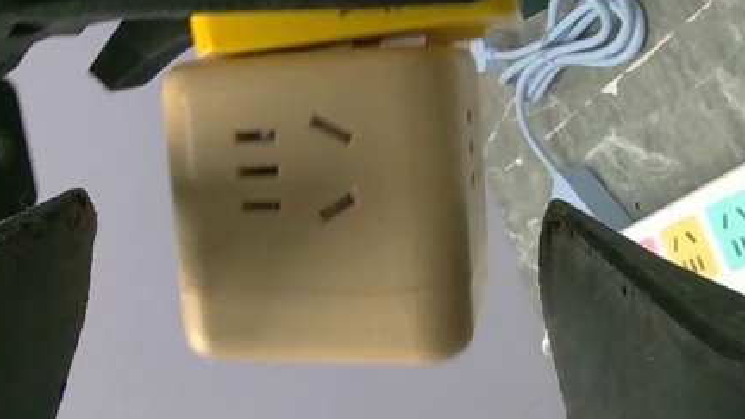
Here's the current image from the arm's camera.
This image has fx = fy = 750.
the beige plug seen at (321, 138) depth (from camera): 133 millimetres
